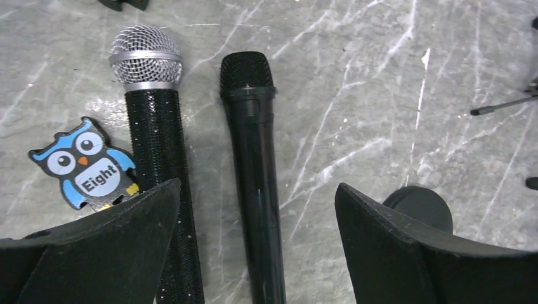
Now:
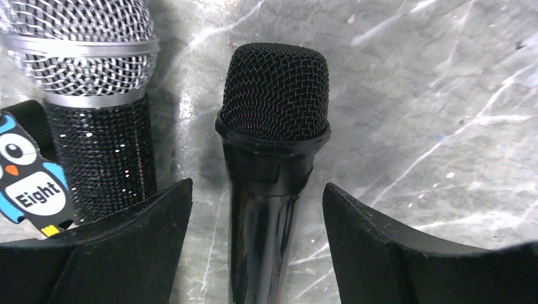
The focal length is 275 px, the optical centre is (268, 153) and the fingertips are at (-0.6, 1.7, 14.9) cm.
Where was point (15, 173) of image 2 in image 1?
[85, 162]
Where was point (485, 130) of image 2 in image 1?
[350, 91]
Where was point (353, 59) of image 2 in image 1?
[275, 65]
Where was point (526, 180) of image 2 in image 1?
[381, 115]
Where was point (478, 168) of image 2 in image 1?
[356, 113]
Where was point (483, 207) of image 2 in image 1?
[369, 136]
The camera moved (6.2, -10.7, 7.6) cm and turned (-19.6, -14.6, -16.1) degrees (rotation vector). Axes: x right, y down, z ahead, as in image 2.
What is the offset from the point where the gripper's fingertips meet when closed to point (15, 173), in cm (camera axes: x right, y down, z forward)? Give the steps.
In image 1: (85, 162)
Lens distortion: small
With the camera's turn undone = (85, 162) rotated by (19.6, 14.6, 16.1) degrees = (181, 30)
Shift in x = 181 − 15 = 166 px
Pixels from centre = 181 − 268 = -87 px
Depth = (focal length × move right − pixels from centre × move ahead) / shift = (275 × 6.2 − (-87) × 7.6) / 166 = (1705 − (-661.2)) / 166 = 2366.2 / 166 = 14.3 cm
Right of the camera ≈ -13.4 cm
Down from the camera ≈ 1.0 cm
Offset = (right, down, depth) − fingertips = (-13.4, 1.0, 14.3) − (-0.6, 1.7, 14.9) = (-12.8, -0.7, -0.6) cm
Between the fingers? no
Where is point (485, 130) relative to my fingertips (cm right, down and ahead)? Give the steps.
In image 1: (350, 91)
Lens distortion: small
With the camera's turn undone = (350, 91) rotated by (19.6, 14.6, 16.1) degrees = (489, 9)
Shift in y = 9 − 130 = -121 px
Pixels from centre = 9 − 153 = -144 px
Depth = (focal length × move down − pixels from centre × move ahead) / shift = (275 × (-10.7) − (-144) × 7.6) / (-121) = (-2942.5 − (-1094.4)) / (-121) = -1848.1 / (-121) = 15.3 cm
Right of the camera ≈ 12.3 cm
Down from the camera ≈ -1.3 cm
Offset = (right, down, depth) − fingertips = (12.3, -1.3, 15.3) − (-0.6, 1.7, 14.9) = (12.9, -3.0, 0.4) cm
Between the fingers? no
